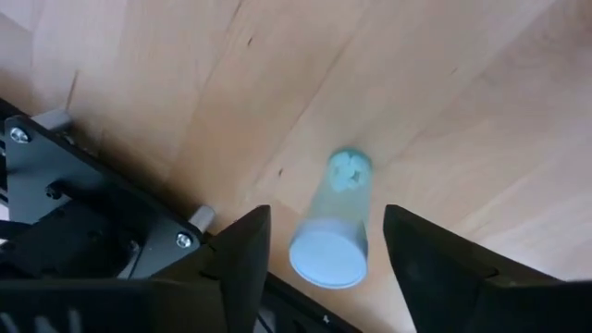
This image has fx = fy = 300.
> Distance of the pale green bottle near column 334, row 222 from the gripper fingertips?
1 cm.
